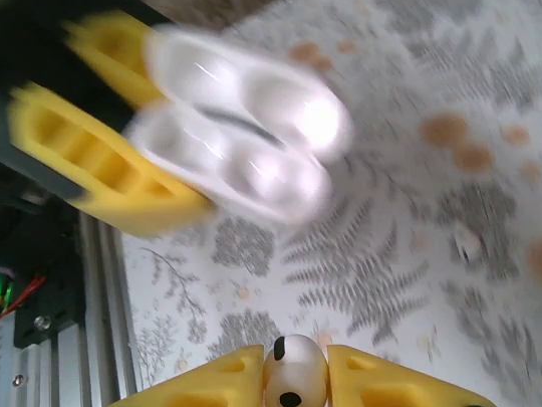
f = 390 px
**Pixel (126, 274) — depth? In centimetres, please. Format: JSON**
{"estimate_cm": 37.9}

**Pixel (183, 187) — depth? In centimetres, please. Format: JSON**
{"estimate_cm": 12.1}

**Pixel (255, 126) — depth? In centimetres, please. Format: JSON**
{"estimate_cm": 10.9}

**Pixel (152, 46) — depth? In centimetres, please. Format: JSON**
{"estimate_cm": 11.1}

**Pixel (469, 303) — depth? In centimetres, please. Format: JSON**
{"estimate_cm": 25.3}

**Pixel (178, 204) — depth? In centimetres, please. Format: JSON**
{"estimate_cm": 12.1}

